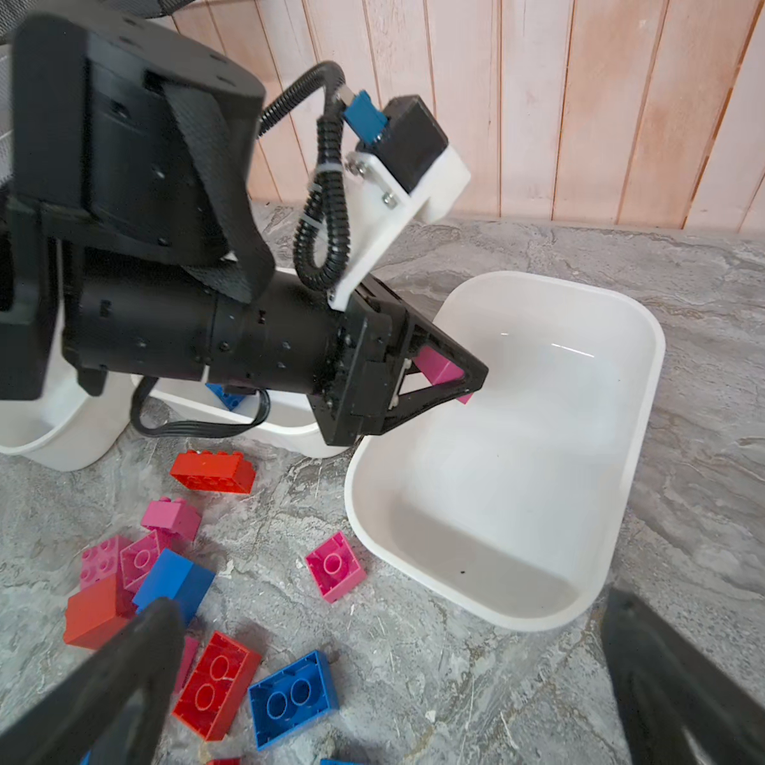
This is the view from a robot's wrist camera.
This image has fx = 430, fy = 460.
Q1. How long is the blue brick at (x=294, y=697) physically? In inches, please.
A1. 2.1 in

Q2. What's the distance to the blue brick at (x=294, y=697) from the camera position? In inches, please.
A2. 10.4 in

Q3. The blue brick at (x=294, y=697) from the pink brick at (x=170, y=514), distance? In inches, please.
A3. 6.5 in

Q4. What depth does the camera see the pink square at (x=141, y=556) at? In inches, please.
A4. 13.5 in

